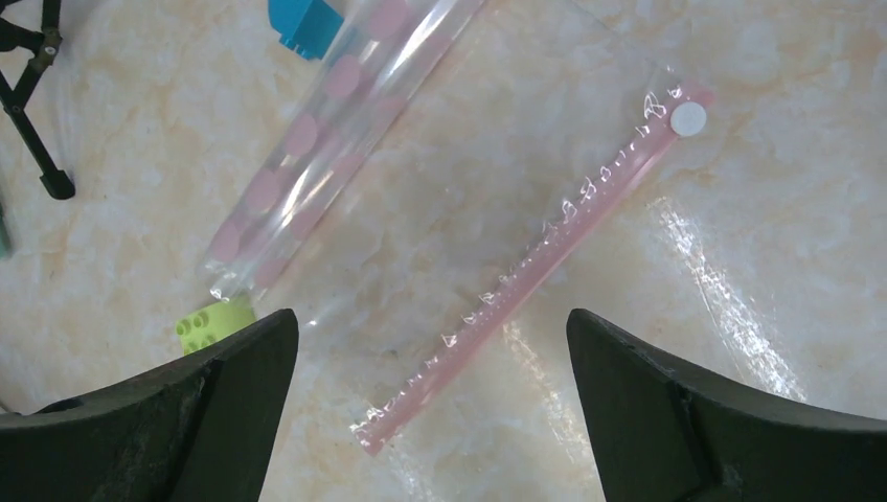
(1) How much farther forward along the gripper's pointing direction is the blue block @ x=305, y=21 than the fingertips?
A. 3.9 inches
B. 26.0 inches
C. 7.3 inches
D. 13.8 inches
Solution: C. 7.3 inches
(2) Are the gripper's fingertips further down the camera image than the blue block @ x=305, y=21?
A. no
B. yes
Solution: B. yes
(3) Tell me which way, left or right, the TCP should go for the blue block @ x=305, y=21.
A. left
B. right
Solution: A. left
